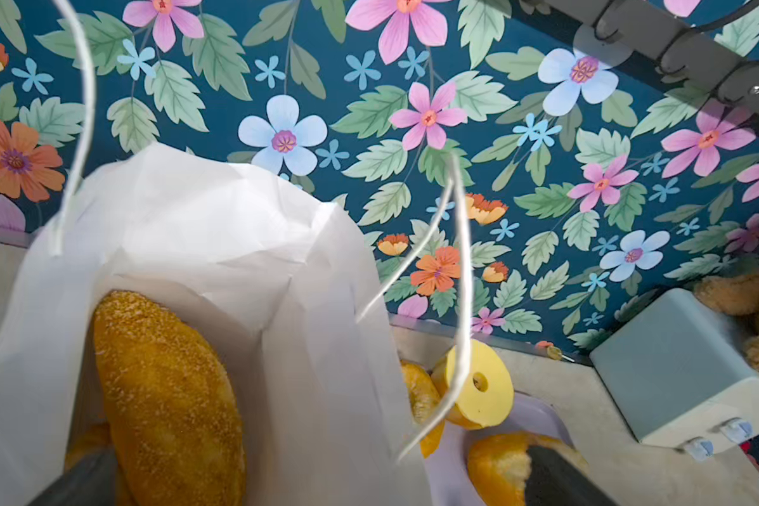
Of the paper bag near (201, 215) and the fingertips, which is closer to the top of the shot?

the paper bag near (201, 215)

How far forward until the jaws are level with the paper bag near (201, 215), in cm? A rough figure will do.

14 cm

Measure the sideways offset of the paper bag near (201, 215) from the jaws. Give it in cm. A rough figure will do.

left 7 cm

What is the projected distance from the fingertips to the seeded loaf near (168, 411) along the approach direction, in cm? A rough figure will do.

6 cm

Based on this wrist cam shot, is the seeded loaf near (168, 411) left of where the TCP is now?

yep

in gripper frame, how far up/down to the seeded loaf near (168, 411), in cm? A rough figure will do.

down 6 cm

